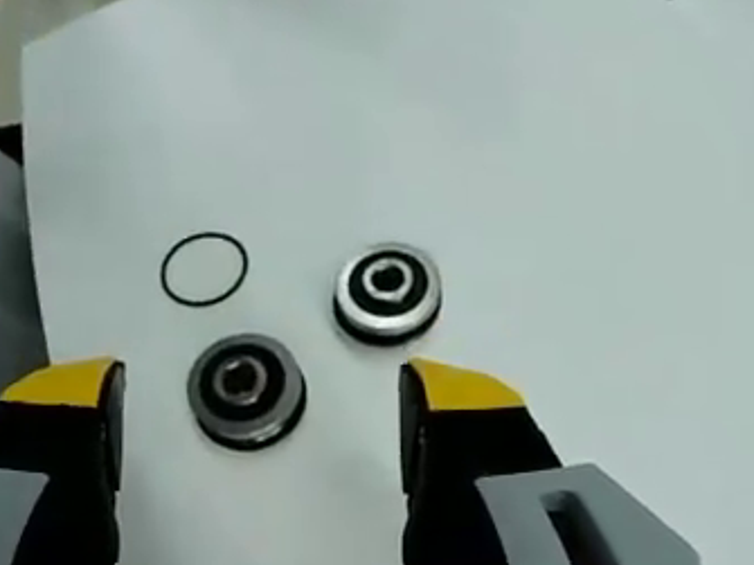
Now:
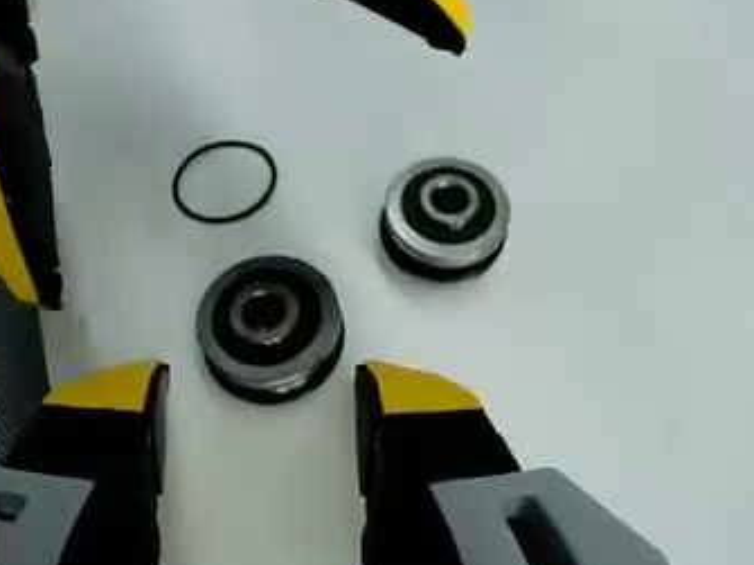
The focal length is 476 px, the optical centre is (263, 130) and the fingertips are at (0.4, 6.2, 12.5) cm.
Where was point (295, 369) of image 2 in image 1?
[269, 421]
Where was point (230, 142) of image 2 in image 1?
[208, 234]
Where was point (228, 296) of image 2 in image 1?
[211, 367]
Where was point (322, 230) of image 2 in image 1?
[286, 309]
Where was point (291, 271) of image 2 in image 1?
[260, 346]
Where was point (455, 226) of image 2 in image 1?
[394, 300]
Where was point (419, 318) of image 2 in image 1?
[369, 376]
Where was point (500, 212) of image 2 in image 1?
[433, 286]
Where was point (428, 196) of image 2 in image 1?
[370, 279]
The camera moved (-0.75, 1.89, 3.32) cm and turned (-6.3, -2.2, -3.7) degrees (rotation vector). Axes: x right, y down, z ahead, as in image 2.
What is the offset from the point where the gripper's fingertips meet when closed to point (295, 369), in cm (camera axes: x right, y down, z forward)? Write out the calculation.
Same point in image 1: (269, 421)
Lens distortion: too large to triangulate
Depth by eye ≈ 11.4 cm
Right of the camera ≈ 0.9 cm
Down from the camera ≈ 6.3 cm
From the fingertips = (right, down, depth) − fingertips = (0.9, 6.3, 11.4) − (0.4, 6.2, 12.5) = (0.5, 0.1, -1.1) cm
Is that point where the fingertips would close? yes
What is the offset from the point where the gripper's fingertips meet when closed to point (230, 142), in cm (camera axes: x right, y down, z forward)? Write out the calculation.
Same point in image 1: (208, 234)
Lens distortion: small
Without the rotation = (208, 234) rotated by (6.3, 2.2, 3.7) degrees = (222, 177)
Shift in y = 177 − 142 = 35 px
Pixels from centre = 177 − 130 = 47 px
Depth = (focal length × move down − pixels from centre × move ahead) / shift = (476 × 1.89 − 47 × 3.32) / 35 = (899.64 − 156.04) / 35 = 743.6 / 35 = 21.2 cm
Right of the camera = (x − centre x) × depth / focal length = (230 − 263) × 21.2 / 476 = -1.5 cm
Down from the camera = (y − centre y) × depth / focal length = (142 − 130) × 21.2 / 476 = 0.5 cm
From the fingertips = (right, down, depth) − fingertips = (-1.5, 0.5, 21.2) − (0.4, 6.2, 12.5) = (-1.9, -5.7, 8.7) cm
Is that point where the fingertips would close? no
